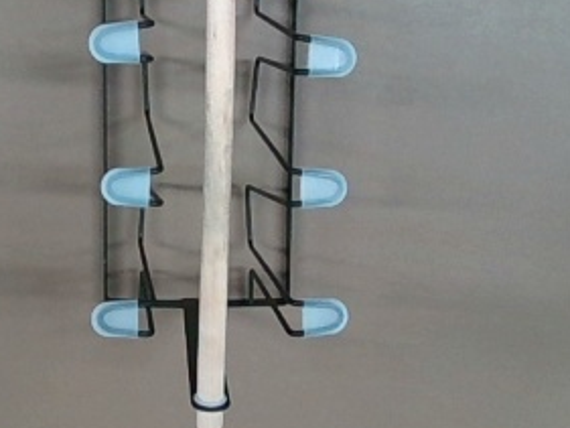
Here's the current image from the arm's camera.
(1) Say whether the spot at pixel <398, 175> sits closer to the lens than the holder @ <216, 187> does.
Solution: no
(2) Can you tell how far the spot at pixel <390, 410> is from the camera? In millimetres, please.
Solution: 608 millimetres
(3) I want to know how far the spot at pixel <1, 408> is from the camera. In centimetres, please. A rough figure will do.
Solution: 56 centimetres
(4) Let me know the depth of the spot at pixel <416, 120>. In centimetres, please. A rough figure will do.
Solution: 56 centimetres
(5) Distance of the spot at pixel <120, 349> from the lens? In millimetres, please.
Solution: 565 millimetres
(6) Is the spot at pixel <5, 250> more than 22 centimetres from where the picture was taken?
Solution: yes
